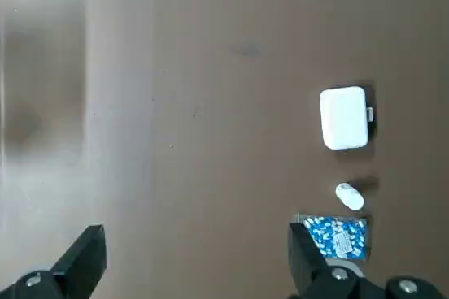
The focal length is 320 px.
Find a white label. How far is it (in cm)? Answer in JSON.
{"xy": [341, 239], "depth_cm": 59.7}
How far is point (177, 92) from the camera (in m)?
0.590
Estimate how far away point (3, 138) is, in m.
0.613
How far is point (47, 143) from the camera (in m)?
0.611
